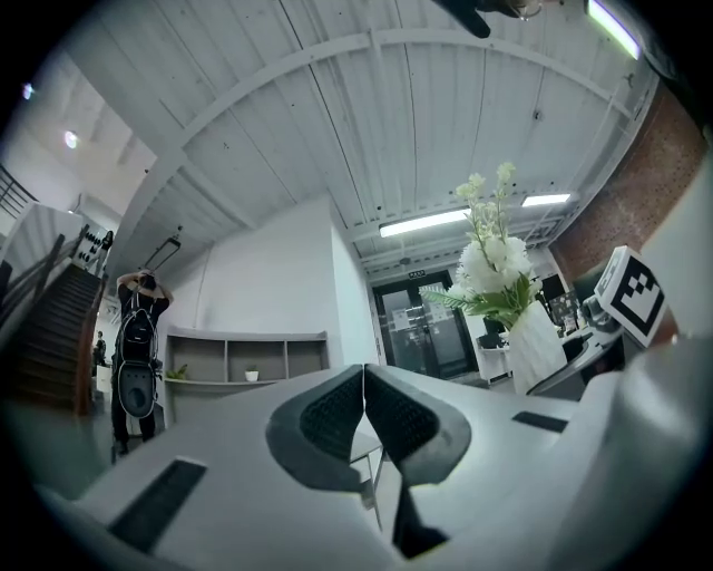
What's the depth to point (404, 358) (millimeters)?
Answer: 3317 mm
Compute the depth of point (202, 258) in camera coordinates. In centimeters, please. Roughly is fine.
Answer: 206 cm
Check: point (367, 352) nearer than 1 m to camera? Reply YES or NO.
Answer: NO
